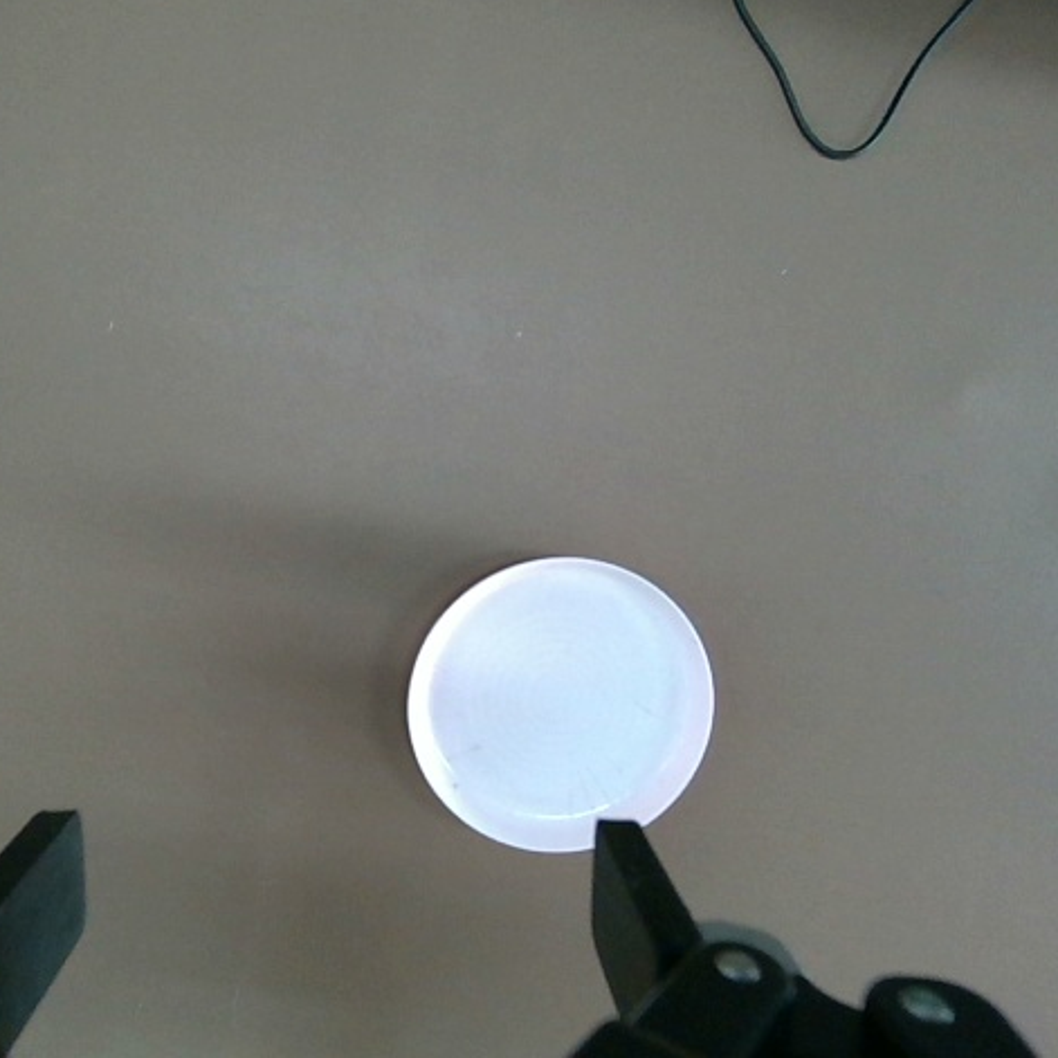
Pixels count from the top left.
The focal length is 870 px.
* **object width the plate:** 185 mm
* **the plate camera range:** 534 mm
